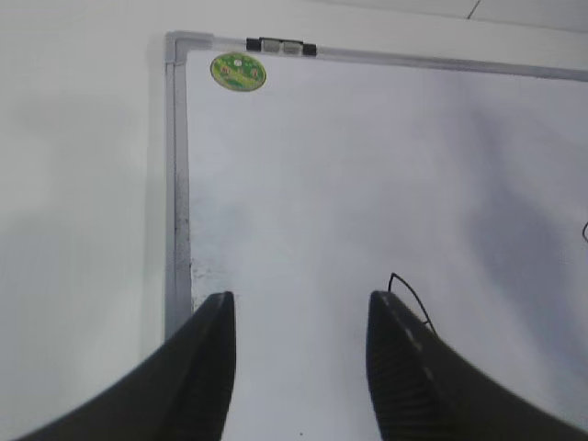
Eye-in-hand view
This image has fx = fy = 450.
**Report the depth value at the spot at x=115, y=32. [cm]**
44.5

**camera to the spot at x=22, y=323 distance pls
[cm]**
28.8

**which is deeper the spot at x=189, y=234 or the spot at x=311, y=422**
spot at x=189, y=234

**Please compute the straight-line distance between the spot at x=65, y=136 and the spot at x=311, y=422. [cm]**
28.7

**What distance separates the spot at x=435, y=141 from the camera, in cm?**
45.6

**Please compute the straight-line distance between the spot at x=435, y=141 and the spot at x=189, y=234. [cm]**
26.4

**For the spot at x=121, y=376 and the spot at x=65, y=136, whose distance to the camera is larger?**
spot at x=65, y=136

